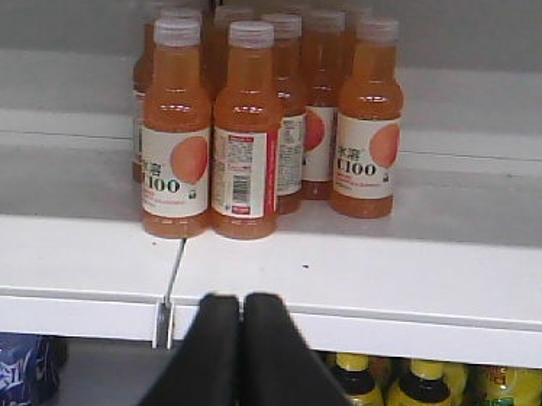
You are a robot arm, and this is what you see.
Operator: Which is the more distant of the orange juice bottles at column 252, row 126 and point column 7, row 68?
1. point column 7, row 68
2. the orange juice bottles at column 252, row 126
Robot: 1. point column 7, row 68
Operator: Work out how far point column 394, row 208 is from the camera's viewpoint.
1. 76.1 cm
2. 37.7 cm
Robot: 1. 76.1 cm
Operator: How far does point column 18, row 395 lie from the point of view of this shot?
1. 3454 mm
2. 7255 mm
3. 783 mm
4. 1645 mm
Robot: 3. 783 mm
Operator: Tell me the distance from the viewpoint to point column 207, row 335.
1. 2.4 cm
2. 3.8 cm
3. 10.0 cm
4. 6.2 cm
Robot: 3. 10.0 cm
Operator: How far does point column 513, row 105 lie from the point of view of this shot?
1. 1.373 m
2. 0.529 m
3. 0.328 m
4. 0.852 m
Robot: 4. 0.852 m
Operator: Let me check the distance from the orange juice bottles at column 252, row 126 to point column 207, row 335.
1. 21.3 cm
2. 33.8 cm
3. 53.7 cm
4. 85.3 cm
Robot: 3. 53.7 cm
